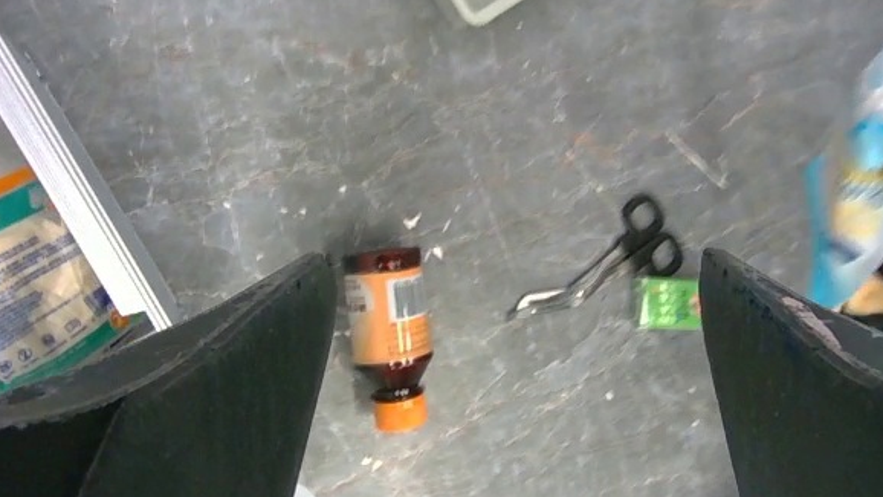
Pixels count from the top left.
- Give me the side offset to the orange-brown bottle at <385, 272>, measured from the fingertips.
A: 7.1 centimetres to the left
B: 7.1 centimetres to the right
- A
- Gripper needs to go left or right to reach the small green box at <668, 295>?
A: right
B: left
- A
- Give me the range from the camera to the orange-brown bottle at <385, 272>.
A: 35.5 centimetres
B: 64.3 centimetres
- A
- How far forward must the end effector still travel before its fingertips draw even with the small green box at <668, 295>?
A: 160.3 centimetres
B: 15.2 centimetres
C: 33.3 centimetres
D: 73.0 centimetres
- B
